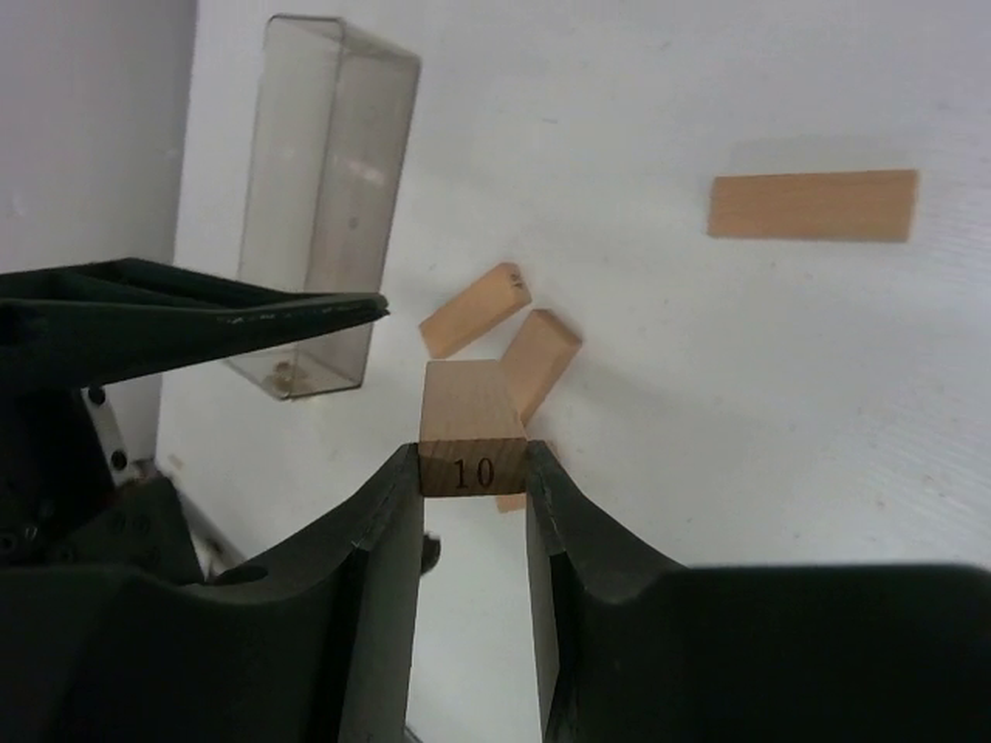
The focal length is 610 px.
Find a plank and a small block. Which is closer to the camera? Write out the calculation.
Plank: at (869, 205), depth ≈ 22.7 cm
Small block: at (500, 293), depth ≈ 33.7 cm
Compare the depths: 22.7 < 33.7
Closer: plank
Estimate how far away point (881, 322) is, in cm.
24.0
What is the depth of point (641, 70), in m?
0.290
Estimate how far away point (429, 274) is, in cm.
38.9
